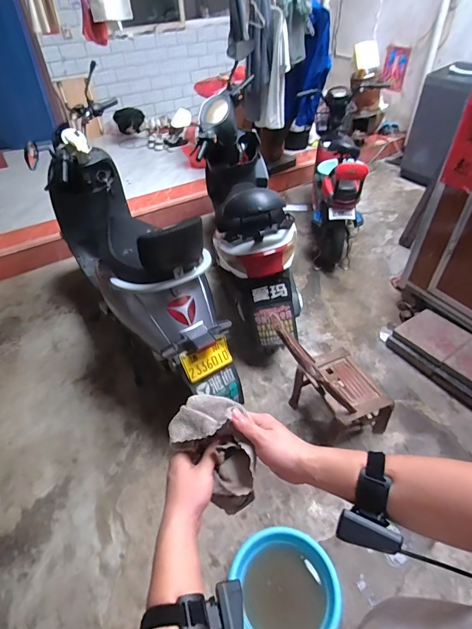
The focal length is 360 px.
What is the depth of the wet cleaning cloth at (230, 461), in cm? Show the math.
Edges: (226, 397), (226, 513)
Physical size ≈ 16.3 cm
Apparent size = 513 - 397 = 116 px
Depth = focal length · physical size / apparent size = 360 · 16.3 / 116 = 50.6 cm
